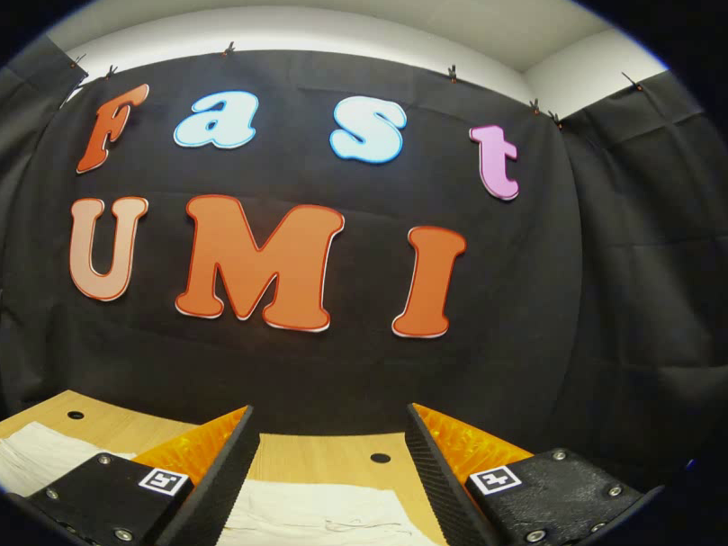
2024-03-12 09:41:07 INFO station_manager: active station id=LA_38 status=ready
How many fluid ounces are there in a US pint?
There are 16 US fluid ounces in a US pint.

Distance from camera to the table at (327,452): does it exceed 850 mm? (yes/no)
No.

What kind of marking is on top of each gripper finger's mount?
A square black-and-white marker

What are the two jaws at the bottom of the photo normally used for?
Gripping and picking up objects

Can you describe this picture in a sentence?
A wide-angle view from a gripper shows its two jaws above a wooden table with pale cloth on it, facing a black curtain with colourful letters on it.

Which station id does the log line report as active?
The active station id is LA_38.

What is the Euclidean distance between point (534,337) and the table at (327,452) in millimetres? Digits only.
782

